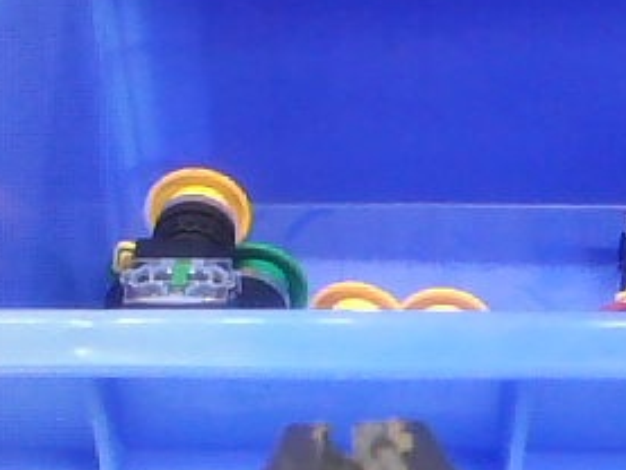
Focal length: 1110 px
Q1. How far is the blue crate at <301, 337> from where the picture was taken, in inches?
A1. approximately 6.7in

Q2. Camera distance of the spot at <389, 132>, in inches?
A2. approximately 19.2in

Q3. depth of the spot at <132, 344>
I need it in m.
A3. approximately 0.169m

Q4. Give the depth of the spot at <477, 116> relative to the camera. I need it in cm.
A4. approximately 48.2cm

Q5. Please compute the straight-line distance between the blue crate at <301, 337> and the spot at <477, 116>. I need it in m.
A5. approximately 0.328m

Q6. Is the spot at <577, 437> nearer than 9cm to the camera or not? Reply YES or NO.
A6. NO

